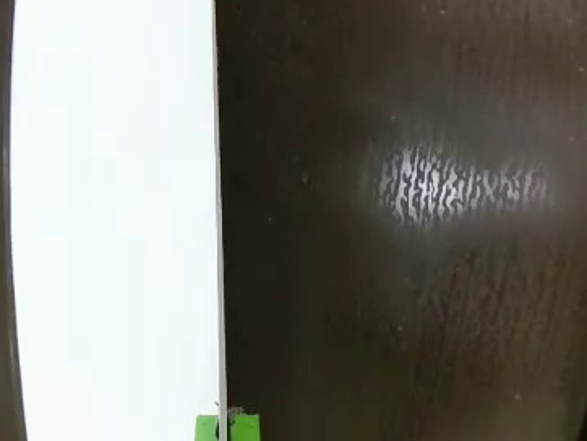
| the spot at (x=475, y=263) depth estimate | 18.1 centimeters |
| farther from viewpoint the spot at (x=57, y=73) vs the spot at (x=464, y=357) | the spot at (x=57, y=73) |
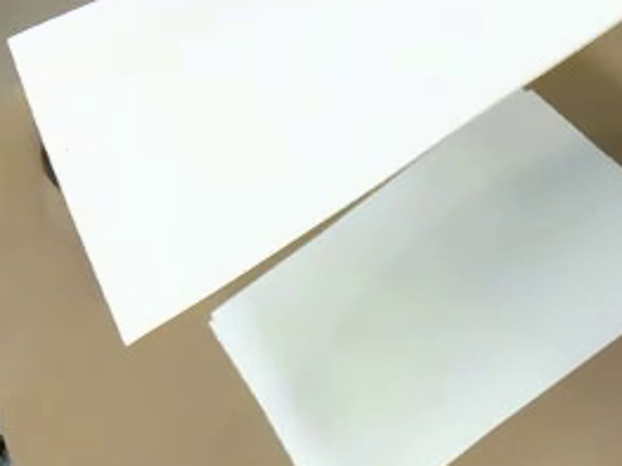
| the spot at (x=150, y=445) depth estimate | 59.1 centimeters |
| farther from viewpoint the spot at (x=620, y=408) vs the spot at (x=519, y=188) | the spot at (x=519, y=188) |
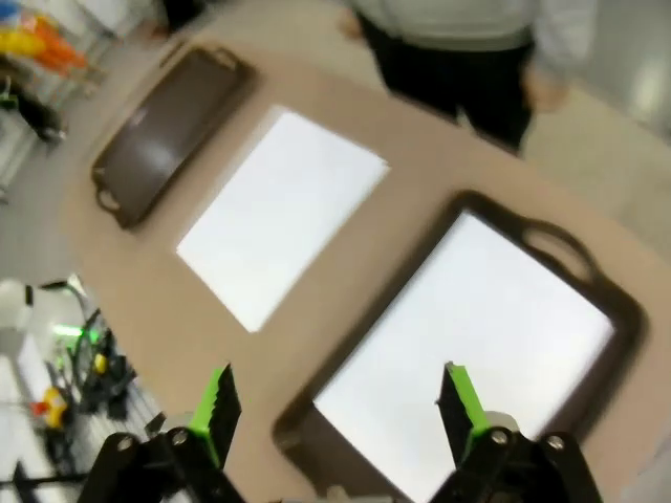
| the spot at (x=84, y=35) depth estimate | 271.3 centimeters |
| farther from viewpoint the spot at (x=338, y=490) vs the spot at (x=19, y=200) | the spot at (x=19, y=200) |
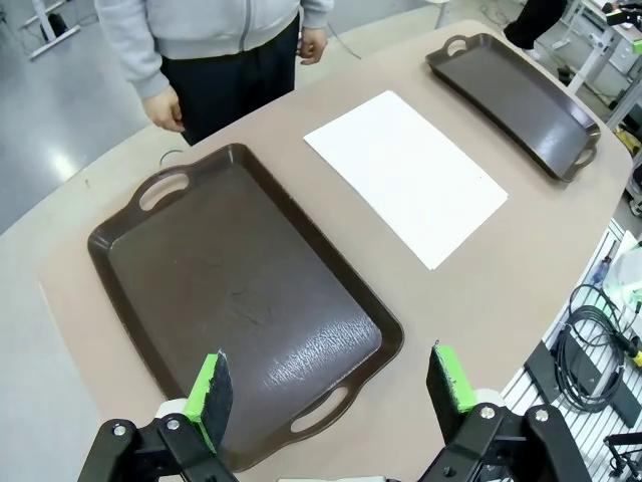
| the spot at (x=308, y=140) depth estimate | 58.0 centimeters |
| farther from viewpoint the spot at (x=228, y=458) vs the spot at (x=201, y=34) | the spot at (x=201, y=34) |
